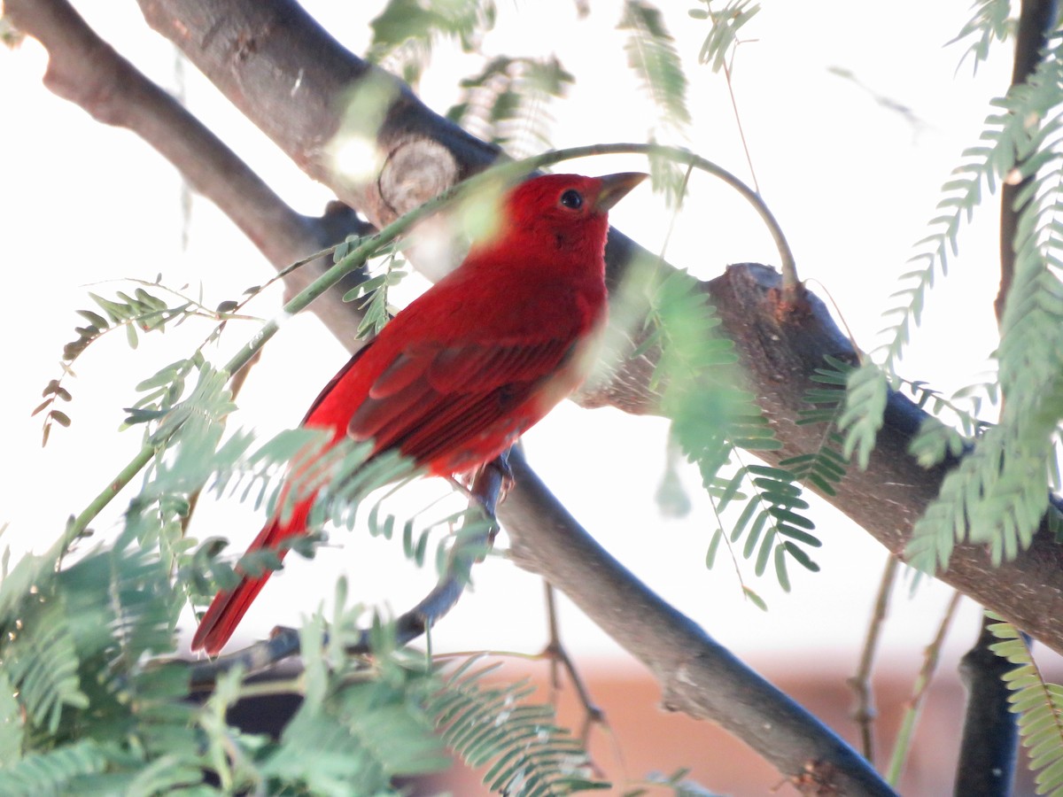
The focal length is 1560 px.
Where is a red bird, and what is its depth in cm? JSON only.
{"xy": [469, 351], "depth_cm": 39.5}
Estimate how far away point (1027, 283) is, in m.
0.233
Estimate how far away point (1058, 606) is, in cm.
31.5
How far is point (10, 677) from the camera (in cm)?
23.6
